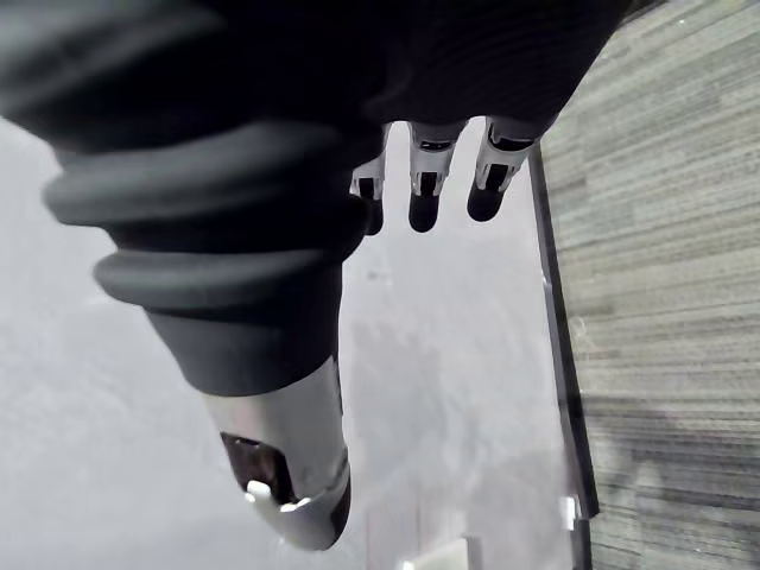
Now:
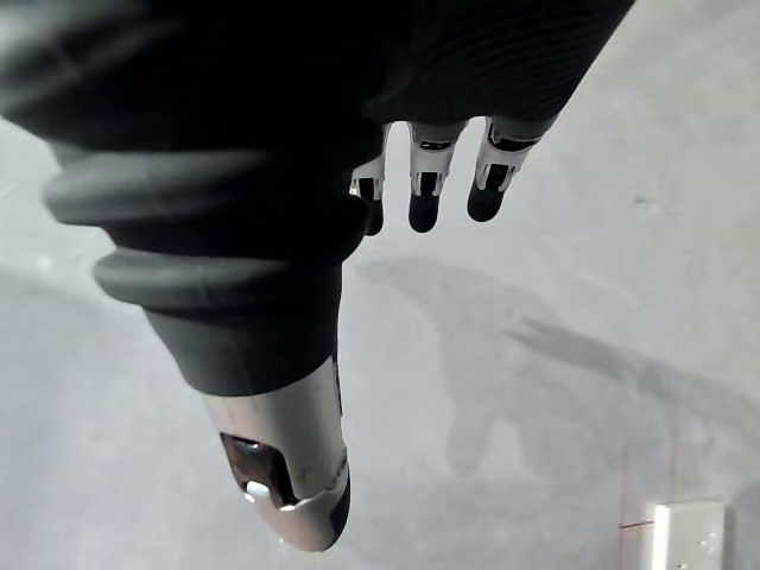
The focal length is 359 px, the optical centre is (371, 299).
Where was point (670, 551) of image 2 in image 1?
out of view
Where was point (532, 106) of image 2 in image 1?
on the gripper
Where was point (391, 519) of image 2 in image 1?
out of view
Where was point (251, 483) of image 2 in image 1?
on the gripper
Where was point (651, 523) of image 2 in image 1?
out of view
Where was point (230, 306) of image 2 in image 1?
on the gripper
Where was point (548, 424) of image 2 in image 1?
hidden
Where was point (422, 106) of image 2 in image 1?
on the gripper
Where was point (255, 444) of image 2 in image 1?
on the gripper
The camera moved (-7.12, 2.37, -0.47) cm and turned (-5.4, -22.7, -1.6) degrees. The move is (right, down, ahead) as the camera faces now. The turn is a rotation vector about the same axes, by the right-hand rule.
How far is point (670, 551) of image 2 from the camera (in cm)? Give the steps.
Match in image 1: out of view, so can't triangulate
Depth ~ 27.2 cm
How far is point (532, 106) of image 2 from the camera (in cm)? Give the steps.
Match in image 1: it moves with the camera, so can't triangulate
Depth ~ 7.6 cm
